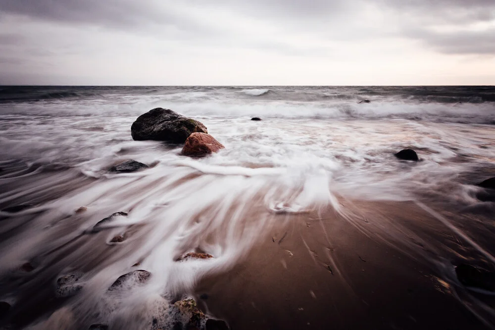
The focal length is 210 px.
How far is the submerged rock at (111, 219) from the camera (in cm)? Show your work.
Endpoints: (91, 230), (127, 212)
Real size ~ 36.2 cm
Size in the image = sqrt((127 - 91)**2 + (230 - 212)**2) = 40 px
Distance from the camera = focal length * real size / size in the image = 210 * 36.2 / 40 = 190.1 cm
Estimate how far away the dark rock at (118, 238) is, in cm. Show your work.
Endpoints: (110, 240), (127, 236)
Real size ~ 14.1 cm
Size in the image = sqrt((127 - 110)**2 + (240 - 236)**2) = 17 px
Distance from the camera = focal length * real size / size in the image = 210 * 14.1 / 17 = 174.2 cm
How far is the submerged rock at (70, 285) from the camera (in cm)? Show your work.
Endpoints: (55, 285), (82, 285)
Real size ~ 16.6 cm
Size in the image = 82 - 55 = 27 px
Distance from the camera = focal length * real size / size in the image = 210 * 16.6 / 27 = 129.1 cm
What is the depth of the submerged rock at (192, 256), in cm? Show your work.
Endpoints: (176, 259), (213, 256)
Real size ~ 26.5 cm
Size in the image = sqrt((213 - 176)**2 + (259 - 256)**2) = 37 px
Distance from the camera = focal length * real size / size in the image = 210 * 26.5 / 37 = 150.4 cm
